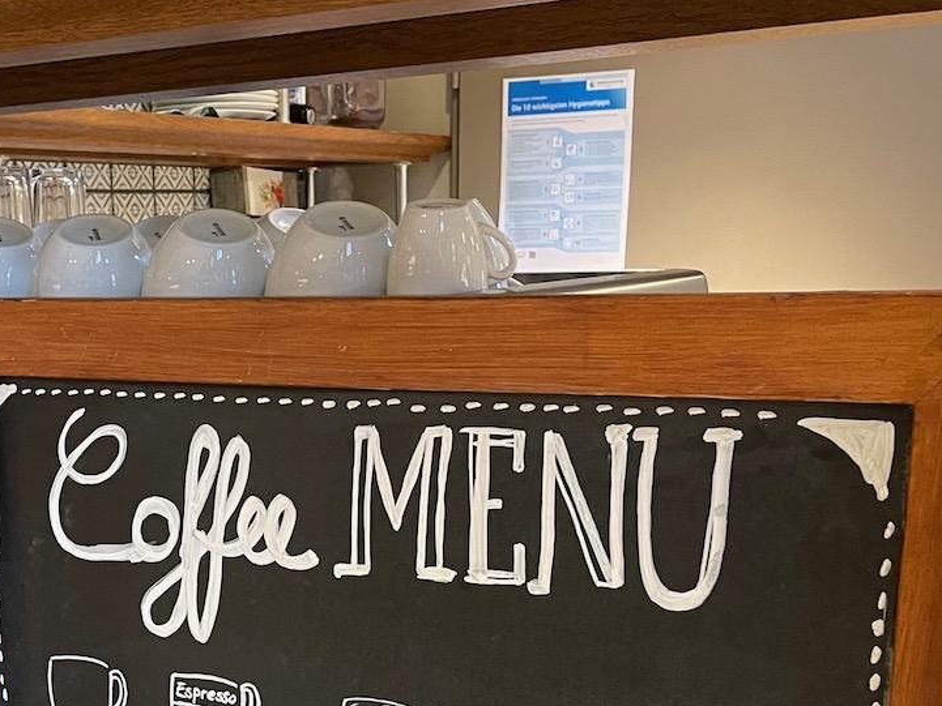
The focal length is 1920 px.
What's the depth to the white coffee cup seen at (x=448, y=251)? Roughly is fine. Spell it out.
one hundred thirty-eight centimetres
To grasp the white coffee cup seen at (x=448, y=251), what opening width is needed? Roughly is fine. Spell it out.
nine centimetres
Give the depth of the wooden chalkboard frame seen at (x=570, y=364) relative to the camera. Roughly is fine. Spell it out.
one hundred twenty-two centimetres
